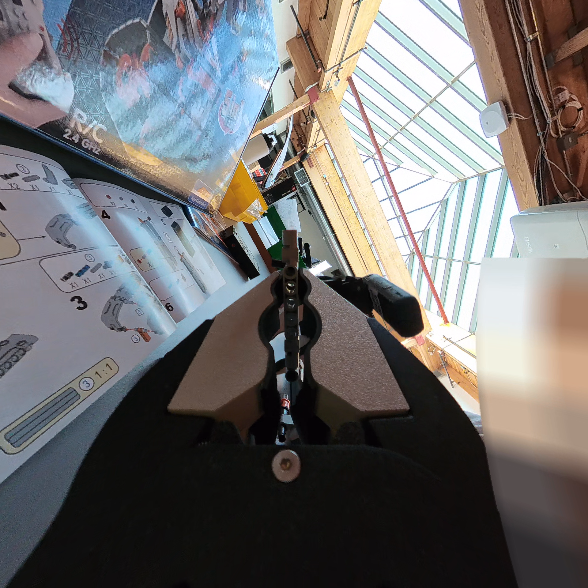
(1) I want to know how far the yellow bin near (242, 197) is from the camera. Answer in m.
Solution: 0.571 metres
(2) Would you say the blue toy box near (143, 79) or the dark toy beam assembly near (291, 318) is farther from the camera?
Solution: The blue toy box
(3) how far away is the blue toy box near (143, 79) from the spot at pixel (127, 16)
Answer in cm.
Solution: 2.9 centimetres
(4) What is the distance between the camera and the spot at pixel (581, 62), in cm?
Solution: 192.7 centimetres
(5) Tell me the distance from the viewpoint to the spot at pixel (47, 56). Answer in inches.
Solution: 4.4 inches
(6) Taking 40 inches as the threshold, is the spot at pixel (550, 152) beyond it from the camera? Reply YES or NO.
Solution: YES
